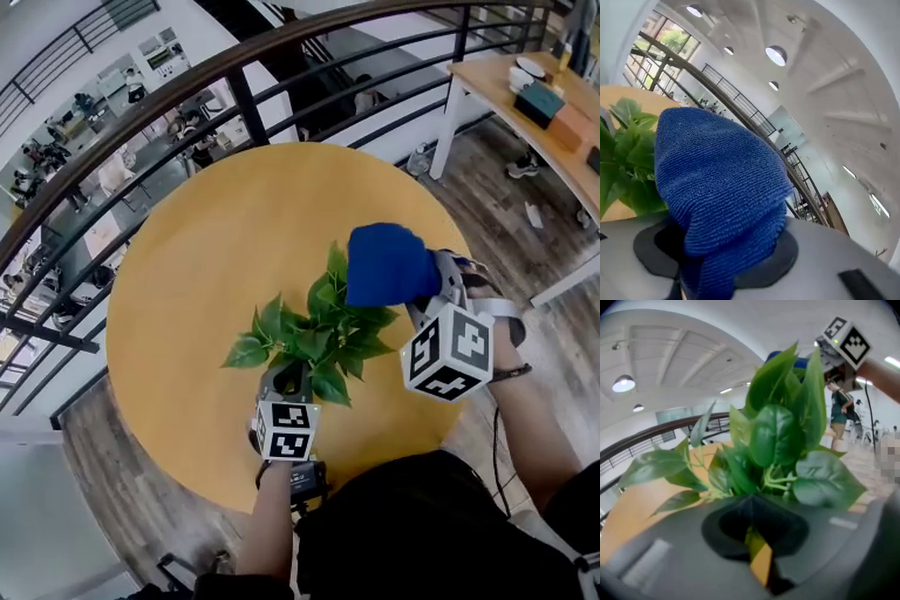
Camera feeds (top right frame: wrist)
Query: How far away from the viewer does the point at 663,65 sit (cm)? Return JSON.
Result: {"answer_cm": 80.3}
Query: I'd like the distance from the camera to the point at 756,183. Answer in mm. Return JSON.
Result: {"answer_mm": 70}
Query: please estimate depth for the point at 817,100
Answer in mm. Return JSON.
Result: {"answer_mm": 4820}
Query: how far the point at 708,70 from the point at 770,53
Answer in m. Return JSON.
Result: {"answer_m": 4.391}
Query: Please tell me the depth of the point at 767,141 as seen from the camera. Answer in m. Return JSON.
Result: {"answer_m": 0.944}
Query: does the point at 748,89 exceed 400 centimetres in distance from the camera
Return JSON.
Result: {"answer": true}
